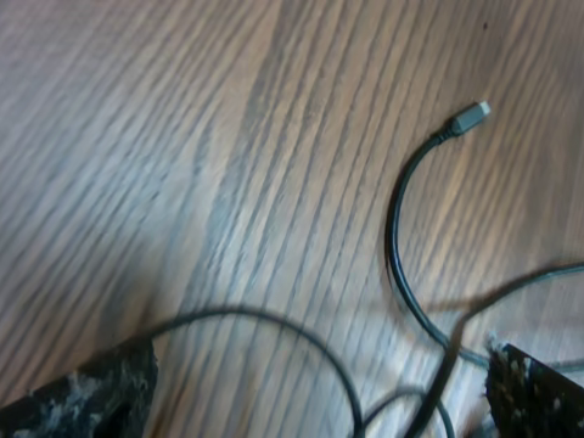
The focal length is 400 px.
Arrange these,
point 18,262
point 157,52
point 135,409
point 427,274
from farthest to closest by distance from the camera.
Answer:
point 427,274, point 157,52, point 18,262, point 135,409

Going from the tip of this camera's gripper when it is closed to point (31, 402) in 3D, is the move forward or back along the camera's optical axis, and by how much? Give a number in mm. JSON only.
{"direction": "back", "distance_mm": 29}

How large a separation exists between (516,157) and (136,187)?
0.204 m

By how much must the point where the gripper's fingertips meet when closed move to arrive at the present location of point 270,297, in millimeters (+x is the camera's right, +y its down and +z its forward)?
(-16, 0, 75)

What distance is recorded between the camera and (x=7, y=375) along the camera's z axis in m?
0.141

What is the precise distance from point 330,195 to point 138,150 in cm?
8.3

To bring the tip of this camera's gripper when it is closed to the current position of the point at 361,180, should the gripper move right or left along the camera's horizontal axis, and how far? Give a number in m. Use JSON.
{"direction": "right", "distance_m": 0.027}

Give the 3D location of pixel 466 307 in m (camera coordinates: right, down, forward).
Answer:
(0.092, 0.046, 0.200)

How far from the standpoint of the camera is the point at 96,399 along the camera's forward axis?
7.5cm

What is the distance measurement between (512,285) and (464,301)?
3.6cm

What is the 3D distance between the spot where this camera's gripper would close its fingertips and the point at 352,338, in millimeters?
89

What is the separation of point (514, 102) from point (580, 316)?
0.137 m

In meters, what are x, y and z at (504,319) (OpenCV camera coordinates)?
(0.117, 0.055, 0.207)

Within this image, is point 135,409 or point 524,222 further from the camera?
point 524,222

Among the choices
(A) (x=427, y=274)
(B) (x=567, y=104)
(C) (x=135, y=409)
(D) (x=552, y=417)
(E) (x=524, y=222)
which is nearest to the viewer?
(D) (x=552, y=417)

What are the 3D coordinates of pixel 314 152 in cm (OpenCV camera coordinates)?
(1.1, -3.1, 18.4)

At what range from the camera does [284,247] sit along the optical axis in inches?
6.87

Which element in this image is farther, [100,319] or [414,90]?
[414,90]

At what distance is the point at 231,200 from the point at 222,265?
28 mm

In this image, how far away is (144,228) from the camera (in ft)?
0.521

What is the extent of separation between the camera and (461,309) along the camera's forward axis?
19.9cm

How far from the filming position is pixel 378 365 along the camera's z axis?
181 millimetres

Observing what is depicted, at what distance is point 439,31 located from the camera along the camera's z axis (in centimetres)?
21.6

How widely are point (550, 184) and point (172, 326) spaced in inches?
8.91

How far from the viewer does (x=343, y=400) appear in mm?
174

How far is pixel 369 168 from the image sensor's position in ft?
0.629

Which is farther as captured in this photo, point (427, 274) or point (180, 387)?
point (427, 274)
